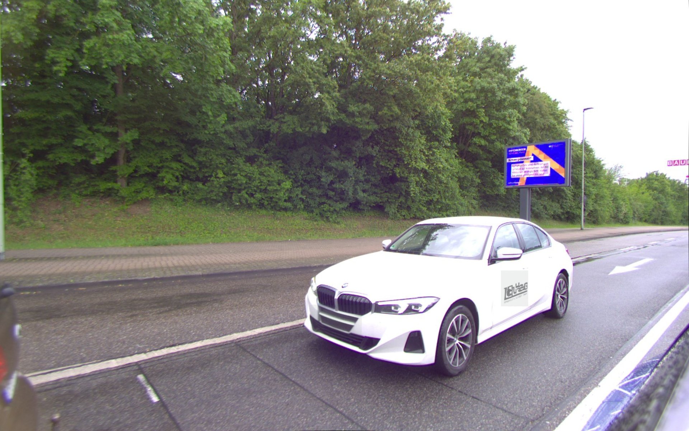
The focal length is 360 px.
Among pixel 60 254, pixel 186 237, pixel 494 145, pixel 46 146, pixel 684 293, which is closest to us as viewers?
pixel 684 293

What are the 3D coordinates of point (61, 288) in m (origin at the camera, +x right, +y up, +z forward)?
(-5.49, -1.46, 7.02)

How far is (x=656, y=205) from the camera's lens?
199 feet

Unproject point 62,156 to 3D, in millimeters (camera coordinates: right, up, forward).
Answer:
(-10320, 1955, 13273)

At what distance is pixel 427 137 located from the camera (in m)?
22.4

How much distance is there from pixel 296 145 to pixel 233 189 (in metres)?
5.31

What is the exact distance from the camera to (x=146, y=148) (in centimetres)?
1558

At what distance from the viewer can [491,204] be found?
107 feet

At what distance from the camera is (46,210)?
45.0 feet

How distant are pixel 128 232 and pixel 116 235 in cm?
44

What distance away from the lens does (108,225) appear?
14.0 metres

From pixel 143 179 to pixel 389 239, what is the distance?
1436cm

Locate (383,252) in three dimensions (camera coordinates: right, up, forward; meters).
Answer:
(0.55, -0.50, 4.50)

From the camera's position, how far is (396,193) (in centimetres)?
2190

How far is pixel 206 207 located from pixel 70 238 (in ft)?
17.7

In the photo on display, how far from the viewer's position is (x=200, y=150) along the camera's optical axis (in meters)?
16.4

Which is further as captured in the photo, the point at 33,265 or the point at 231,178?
the point at 231,178

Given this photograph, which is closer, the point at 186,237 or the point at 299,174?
the point at 186,237

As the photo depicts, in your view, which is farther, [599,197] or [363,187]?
[599,197]

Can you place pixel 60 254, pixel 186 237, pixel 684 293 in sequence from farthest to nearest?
pixel 186 237
pixel 60 254
pixel 684 293

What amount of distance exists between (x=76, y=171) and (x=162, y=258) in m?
8.57

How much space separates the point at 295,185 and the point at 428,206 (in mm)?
10195

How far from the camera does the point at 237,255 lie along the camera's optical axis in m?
10.9
